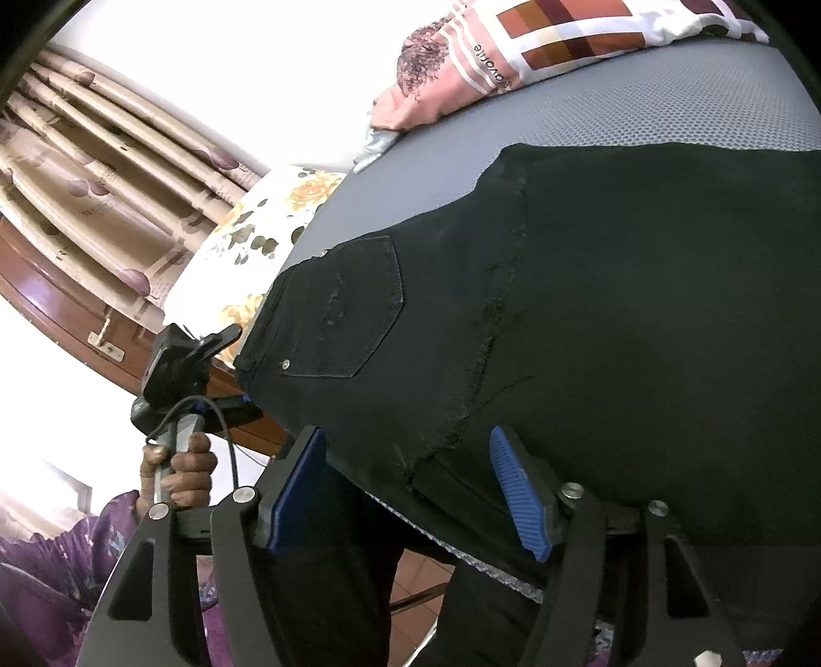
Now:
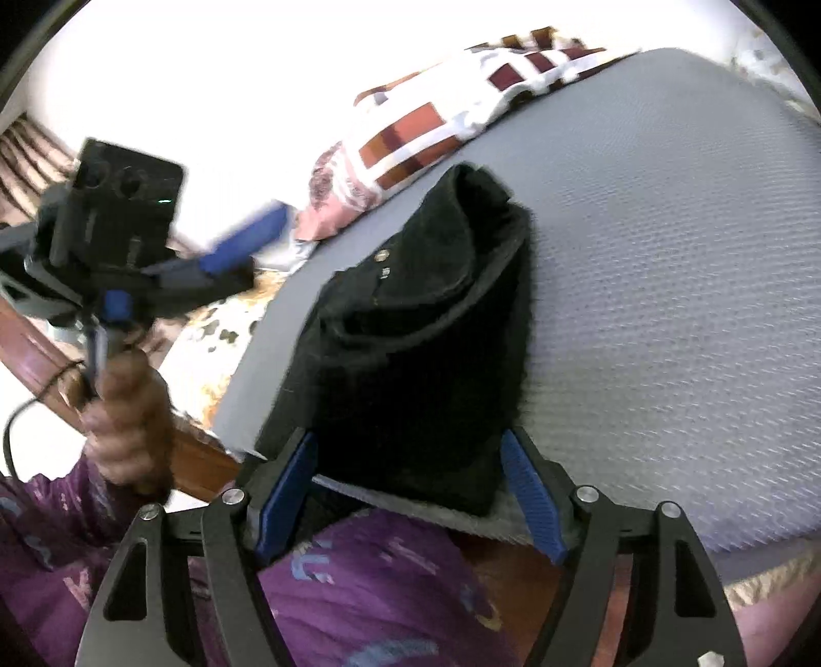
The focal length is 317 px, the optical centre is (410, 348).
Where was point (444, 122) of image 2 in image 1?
[630, 14]
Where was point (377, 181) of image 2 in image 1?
[525, 55]
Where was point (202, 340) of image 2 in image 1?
[230, 249]
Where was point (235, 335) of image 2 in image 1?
[273, 243]
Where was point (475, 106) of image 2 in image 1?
[666, 13]
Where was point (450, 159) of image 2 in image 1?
[633, 58]
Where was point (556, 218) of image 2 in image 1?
out of view
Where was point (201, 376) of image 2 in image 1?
[223, 295]
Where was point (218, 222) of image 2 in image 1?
[262, 114]
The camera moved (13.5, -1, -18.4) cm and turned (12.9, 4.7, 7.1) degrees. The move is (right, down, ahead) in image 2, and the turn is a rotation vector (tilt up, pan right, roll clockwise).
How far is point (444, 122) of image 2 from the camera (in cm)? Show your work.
In image 1: (630, 14)
Lens distortion: too large to triangulate
Depth ≈ 40.6 cm
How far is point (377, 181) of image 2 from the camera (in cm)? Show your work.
In image 1: (525, 55)
Lens distortion: too large to triangulate
Depth ≈ 51.0 cm
